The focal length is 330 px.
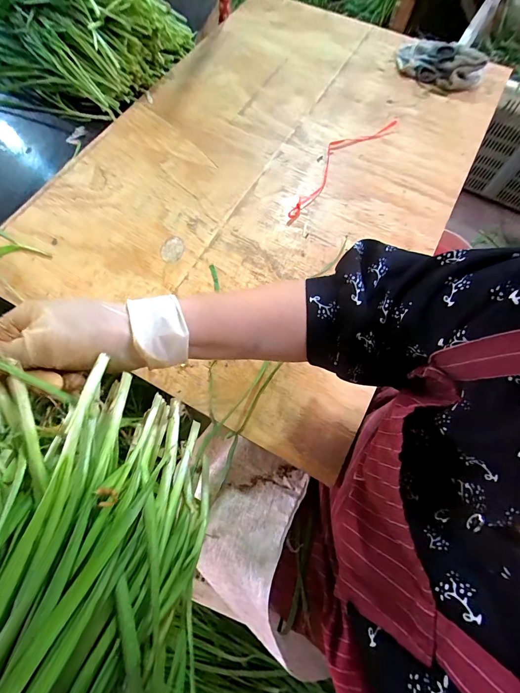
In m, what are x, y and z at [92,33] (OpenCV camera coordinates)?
(-0.282, -0.527, 0.550)

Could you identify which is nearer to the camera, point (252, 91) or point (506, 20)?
point (252, 91)

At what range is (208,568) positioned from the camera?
0.390 metres

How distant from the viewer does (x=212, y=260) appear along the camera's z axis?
49.1cm

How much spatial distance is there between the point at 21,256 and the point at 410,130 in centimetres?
71.1

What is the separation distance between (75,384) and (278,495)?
29.1 cm

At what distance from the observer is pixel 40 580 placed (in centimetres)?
17.7

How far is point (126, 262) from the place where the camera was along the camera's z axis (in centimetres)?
48.9

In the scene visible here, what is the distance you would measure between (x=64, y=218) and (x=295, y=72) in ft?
1.830

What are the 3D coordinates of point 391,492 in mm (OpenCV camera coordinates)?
(89, 99, 221)

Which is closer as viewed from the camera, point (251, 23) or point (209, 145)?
point (209, 145)

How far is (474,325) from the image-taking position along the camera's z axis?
0.201 m

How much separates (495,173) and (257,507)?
148.7 cm

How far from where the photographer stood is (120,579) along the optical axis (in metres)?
0.192

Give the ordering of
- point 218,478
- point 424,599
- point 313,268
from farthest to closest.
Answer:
point 313,268 → point 218,478 → point 424,599

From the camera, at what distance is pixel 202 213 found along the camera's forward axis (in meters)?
0.525

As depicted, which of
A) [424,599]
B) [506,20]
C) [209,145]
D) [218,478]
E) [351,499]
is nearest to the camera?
[424,599]

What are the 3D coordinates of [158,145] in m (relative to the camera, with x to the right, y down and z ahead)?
(-0.180, -0.357, 0.580)

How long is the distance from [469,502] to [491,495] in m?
0.016

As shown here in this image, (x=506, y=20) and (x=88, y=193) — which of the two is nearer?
(x=88, y=193)

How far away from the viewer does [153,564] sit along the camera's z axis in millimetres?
195

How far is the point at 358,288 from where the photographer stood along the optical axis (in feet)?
0.876

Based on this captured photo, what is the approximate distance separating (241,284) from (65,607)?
0.391 m
